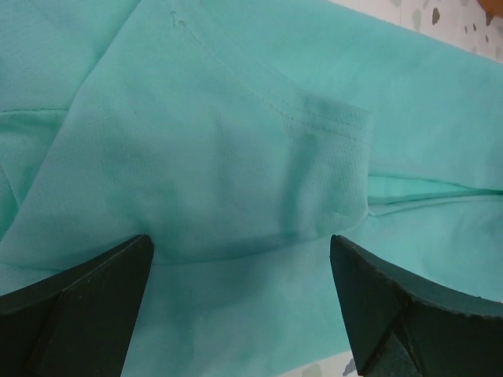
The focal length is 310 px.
Where is the cloth seen at (221,129) left-right relative to the gripper fingers, and how far in m?
0.009 m to the left
how far till the fingertips are even with the cloth seen at (221,129)
1. 0.087 m 2. 0.043 m
2.
